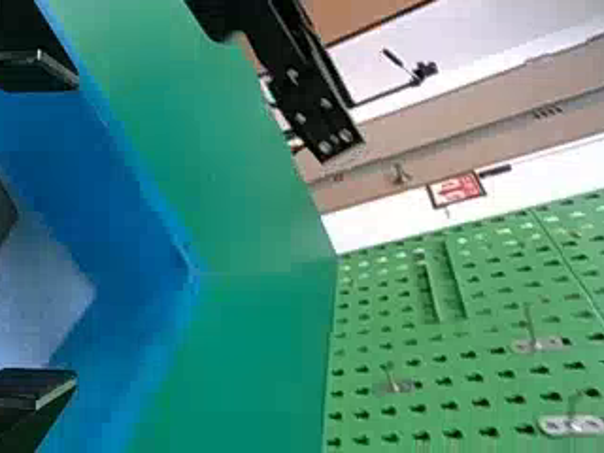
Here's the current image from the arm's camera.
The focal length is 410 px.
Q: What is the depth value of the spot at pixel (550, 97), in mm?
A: 1797 mm
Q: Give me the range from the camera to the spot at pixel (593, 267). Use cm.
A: 83.0 cm
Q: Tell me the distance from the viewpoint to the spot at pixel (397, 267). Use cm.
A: 105.9 cm
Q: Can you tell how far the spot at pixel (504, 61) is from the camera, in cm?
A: 239.4 cm
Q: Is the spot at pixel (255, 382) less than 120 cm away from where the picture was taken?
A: Yes
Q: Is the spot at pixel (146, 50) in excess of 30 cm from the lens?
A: Yes
